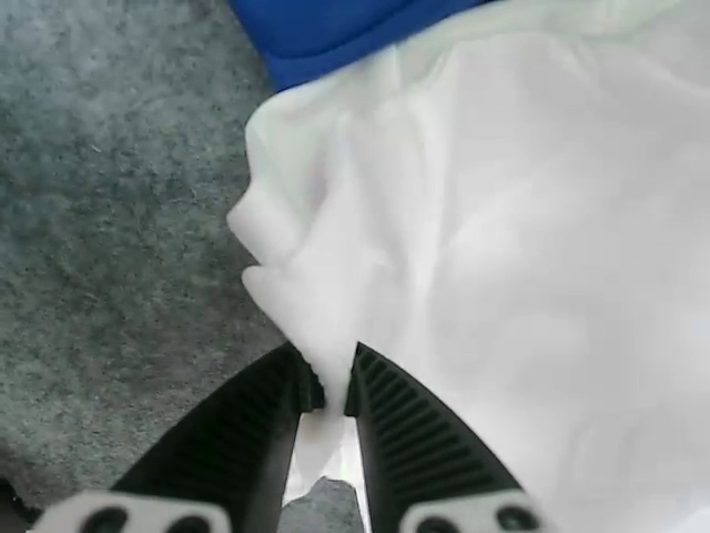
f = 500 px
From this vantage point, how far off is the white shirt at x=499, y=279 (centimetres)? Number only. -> 15.1
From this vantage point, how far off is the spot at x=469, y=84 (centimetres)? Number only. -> 12.5
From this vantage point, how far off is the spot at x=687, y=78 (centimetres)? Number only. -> 12.6
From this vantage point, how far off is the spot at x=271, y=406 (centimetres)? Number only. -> 10.3
